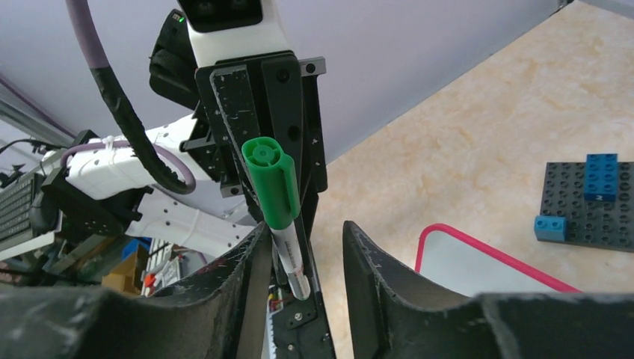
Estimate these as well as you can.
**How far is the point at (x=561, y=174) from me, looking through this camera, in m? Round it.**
0.47m

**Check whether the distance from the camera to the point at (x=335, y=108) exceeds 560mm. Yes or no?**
Yes

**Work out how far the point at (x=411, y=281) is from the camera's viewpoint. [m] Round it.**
0.08m

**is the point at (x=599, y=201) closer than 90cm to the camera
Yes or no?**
Yes

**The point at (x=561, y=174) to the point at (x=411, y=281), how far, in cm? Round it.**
51cm

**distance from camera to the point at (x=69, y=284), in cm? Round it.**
278cm

